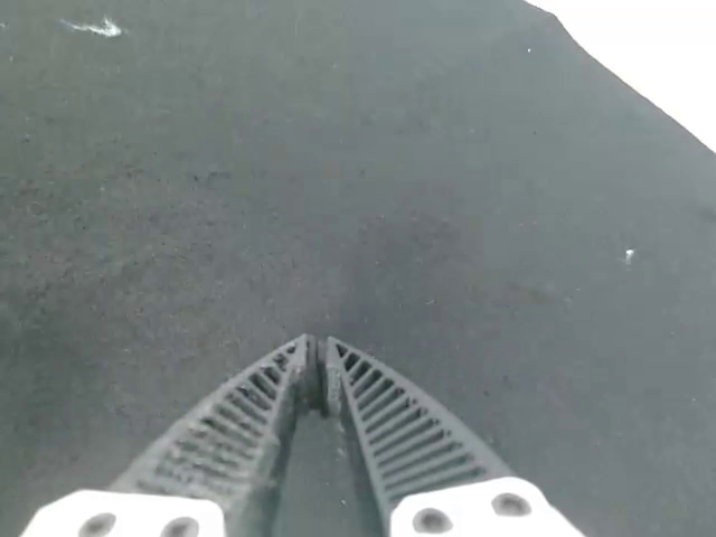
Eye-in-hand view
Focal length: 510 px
What is the depth value of the point at (97, 166)? Roughly is fine. about 209 mm
How far do you reckon the point at (242, 144) is from the point at (97, 166)? Roughly is fine. about 59 mm
Judging from the image, how far is the point at (481, 266) from the point at (312, 314)? Roughly is fine. about 78 mm
I want to know how far the point at (312, 314) is from the camera. Roughly is fine. about 196 mm
How far away from the viewer does the point at (242, 144) sit? Roughly is fine. about 228 mm
i need the depth for the point at (481, 266)
Roughly is fine. about 222 mm
Distance of the point at (410, 267) from the lens? Roughly is fine. about 215 mm
